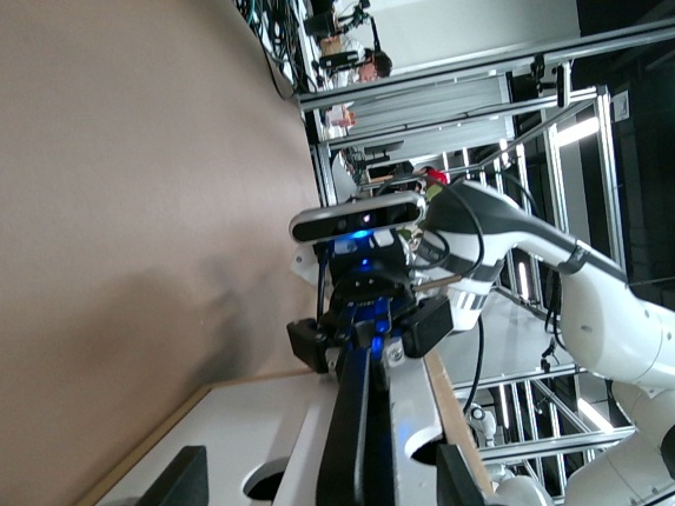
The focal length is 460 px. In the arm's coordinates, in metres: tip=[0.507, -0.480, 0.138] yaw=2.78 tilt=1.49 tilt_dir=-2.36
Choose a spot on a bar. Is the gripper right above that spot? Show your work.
Bar: pixel (355, 446)
Where the gripper would land: (322, 460)
Offset right in the picture ≈ -0.005 m, after correcting for the viewing angle (in raw pixels, the point is right of the landing spot)
Offset up in the picture ≈ -0.001 m
Picture right, in the arm's axes = (cos(yaw), sin(yaw)) = (cos(2.78), sin(2.78)) = (-0.935, 0.354)
Picture up, in the arm's axes = (-sin(yaw), cos(yaw)) = (-0.354, -0.935)
Move = offset right * picture right + offset up * picture up = -0.005 * (-0.935, 0.354) + (-0.001) * (-0.354, -0.935) = (0.005, -0.001) m
Goal = tip + move = (0.507, -0.480) + (0.005, -0.001) = (0.512, -0.481) m
Length of the move = sqrt(0.005^2 + (-0.001)^2) = 0.005 m
Lined up (within 0.02 m)? 0.005 < 0.02, so yes
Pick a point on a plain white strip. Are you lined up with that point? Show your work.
Plain white strip: pixel (298, 483)
Where the gripper would land: (322, 460)
Offset right in the picture ≈ 0.042 m, after correcting for the viewing angle (in raw pixels, the point is left of the landing spot)
Offset up in the picture ≈ 0.024 m, after correcting for the viewing angle (in raw pixels, the point is below the landing spot)
Picture right, in the arm's axes = (cos(yaw), sin(yaw)) = (cos(2.78), sin(2.78)) = (-0.935, 0.354)
Picture up, in the arm's axes = (-sin(yaw), cos(yaw)) = (-0.354, -0.935)
Move = offset right * picture right + offset up * picture up = 0.042 * (-0.935, 0.354) + 0.024 * (-0.354, -0.935) = (-0.048, -0.008) m
Goal = tip + move = (0.507, -0.480) + (-0.048, -0.008) = (0.459, -0.488) m
Length of the move = sqrt((-0.048)^2 + (-0.008)^2) = 0.049 m
Lined up (within 0.02 m)? 0.049 >= 0.02, so no
